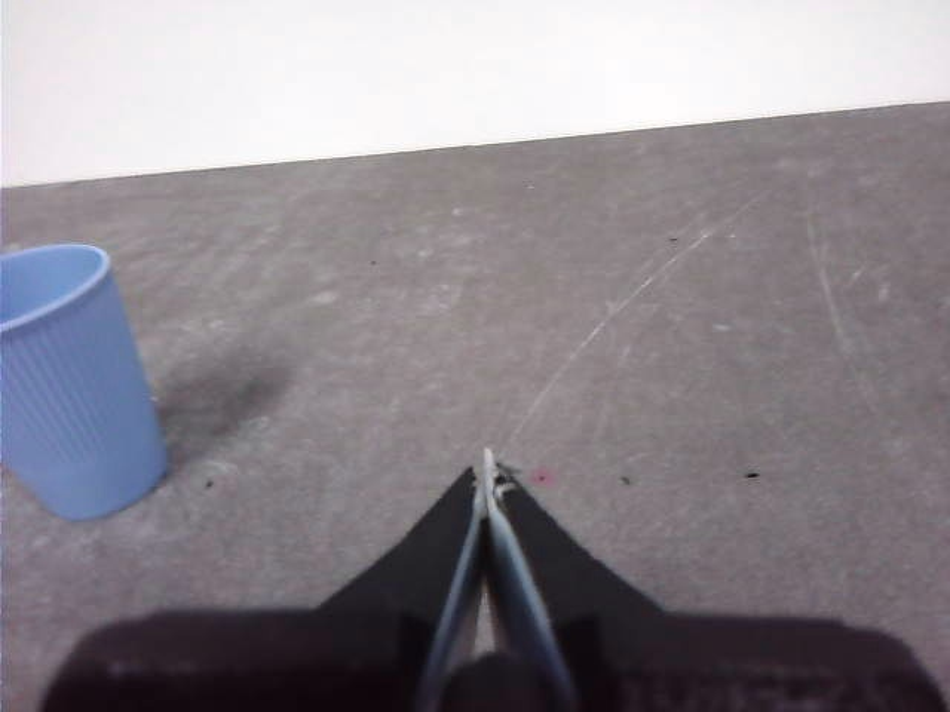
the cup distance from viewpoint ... 26.7 centimeters
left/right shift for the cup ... 16.7 centimeters left
